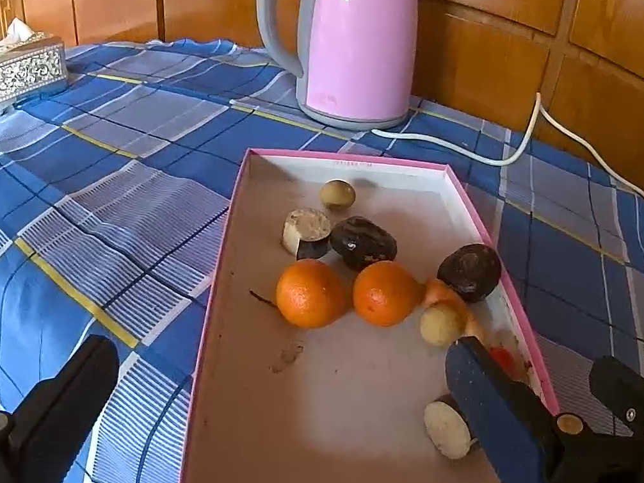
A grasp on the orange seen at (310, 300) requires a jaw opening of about 4 cm.
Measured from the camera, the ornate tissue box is 47 cm away.
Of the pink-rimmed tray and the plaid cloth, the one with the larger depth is the plaid cloth.
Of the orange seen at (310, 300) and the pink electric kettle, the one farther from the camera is the pink electric kettle.
